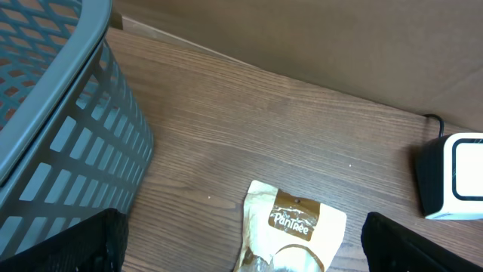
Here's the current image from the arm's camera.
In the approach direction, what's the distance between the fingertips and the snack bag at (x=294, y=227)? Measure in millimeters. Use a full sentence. To be level with the snack bag at (x=294, y=227), the gripper must still advance 192 millimeters.
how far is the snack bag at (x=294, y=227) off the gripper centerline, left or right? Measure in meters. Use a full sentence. The side offset from the fingertips to the snack bag at (x=294, y=227) works out to 0.077 meters to the right.
